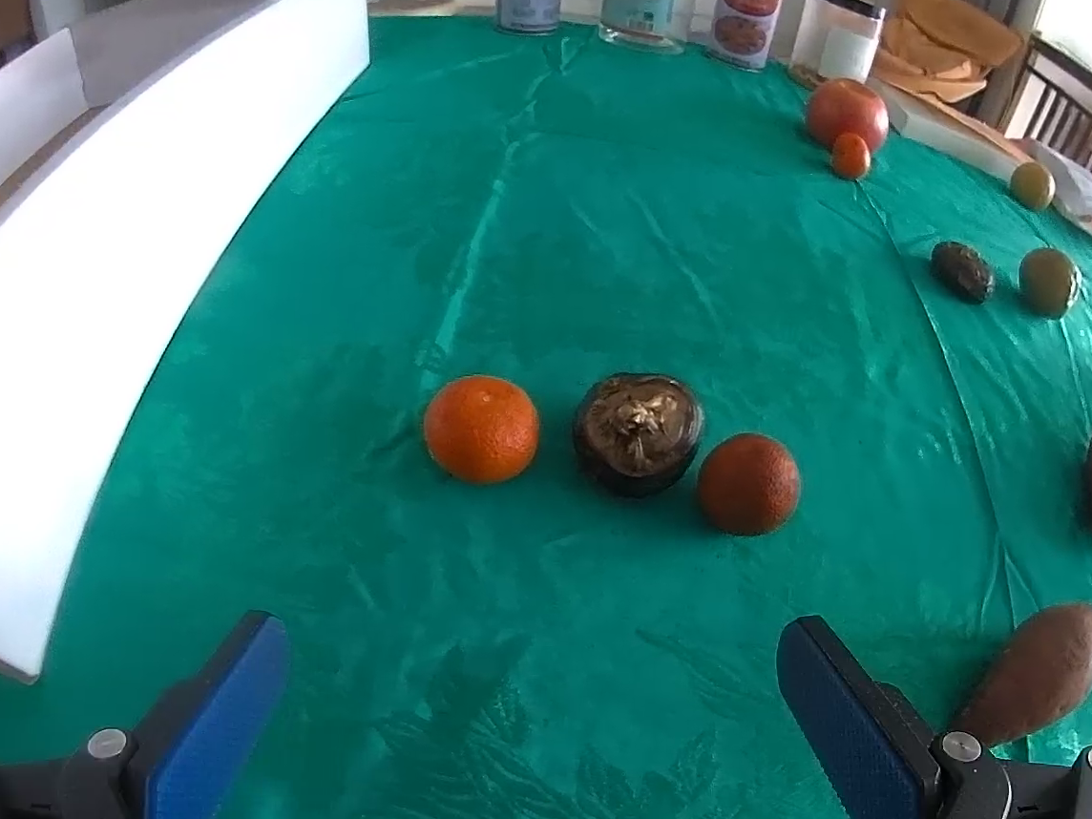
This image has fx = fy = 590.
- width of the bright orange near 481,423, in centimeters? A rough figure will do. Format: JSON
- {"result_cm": 3}
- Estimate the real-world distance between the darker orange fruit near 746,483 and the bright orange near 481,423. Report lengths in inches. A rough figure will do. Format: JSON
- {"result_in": 3}
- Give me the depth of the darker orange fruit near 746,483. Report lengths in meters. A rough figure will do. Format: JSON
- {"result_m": 0.16}
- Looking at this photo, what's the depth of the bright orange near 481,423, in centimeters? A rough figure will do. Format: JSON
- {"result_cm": 17}
